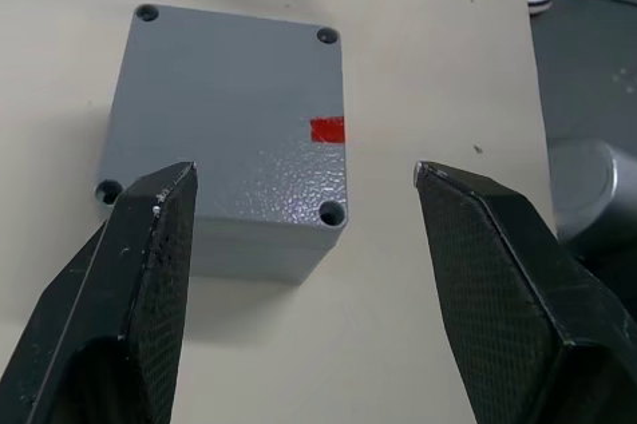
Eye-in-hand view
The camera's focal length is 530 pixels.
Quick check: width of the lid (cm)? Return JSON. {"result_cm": 7.1}
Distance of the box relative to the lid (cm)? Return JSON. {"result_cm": 1.4}
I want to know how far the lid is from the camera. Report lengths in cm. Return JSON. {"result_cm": 16.6}
